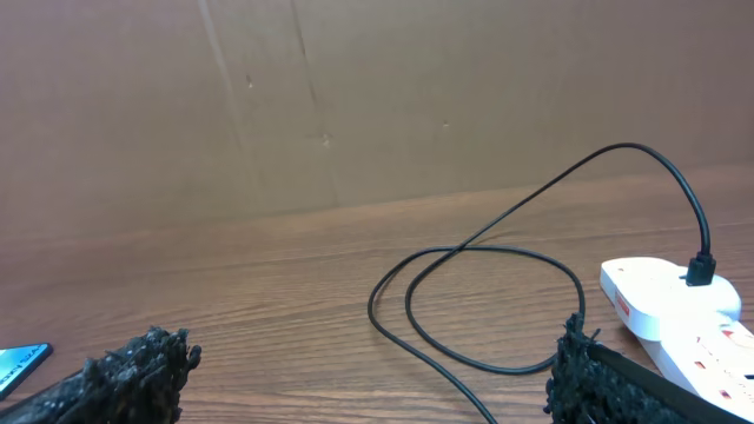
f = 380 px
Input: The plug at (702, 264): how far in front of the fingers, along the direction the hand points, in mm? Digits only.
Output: 155
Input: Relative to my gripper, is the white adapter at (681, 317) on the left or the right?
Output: right
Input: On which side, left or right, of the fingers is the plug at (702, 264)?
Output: right
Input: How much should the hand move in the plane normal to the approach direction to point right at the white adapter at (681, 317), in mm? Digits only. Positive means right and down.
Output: 214, 106
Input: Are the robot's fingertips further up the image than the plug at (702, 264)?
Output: no
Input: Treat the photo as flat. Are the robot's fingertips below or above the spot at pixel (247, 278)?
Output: below
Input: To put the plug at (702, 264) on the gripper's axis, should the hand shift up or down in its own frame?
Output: down
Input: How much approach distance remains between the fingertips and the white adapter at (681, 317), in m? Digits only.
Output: 0.14
